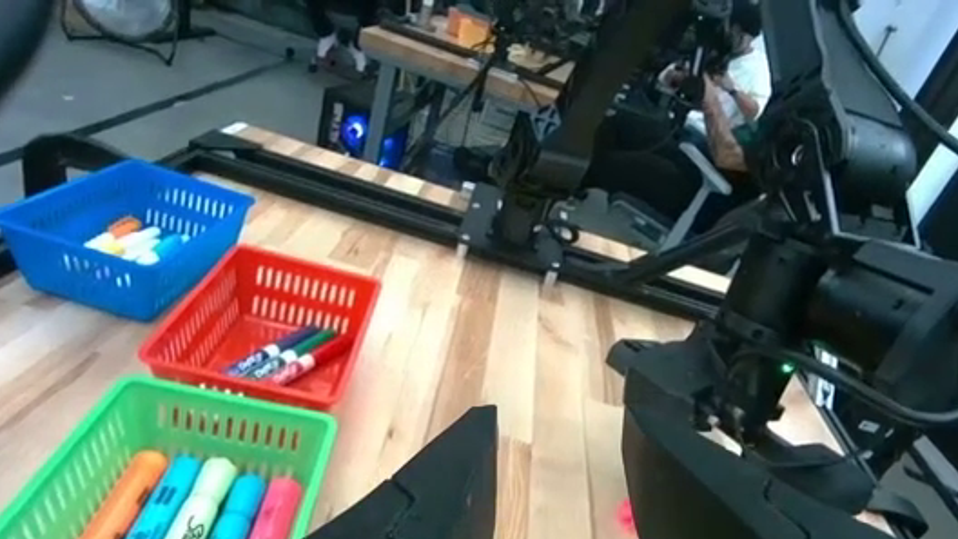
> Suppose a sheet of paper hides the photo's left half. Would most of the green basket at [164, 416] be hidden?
Yes
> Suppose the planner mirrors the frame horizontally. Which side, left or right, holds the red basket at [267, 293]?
Right
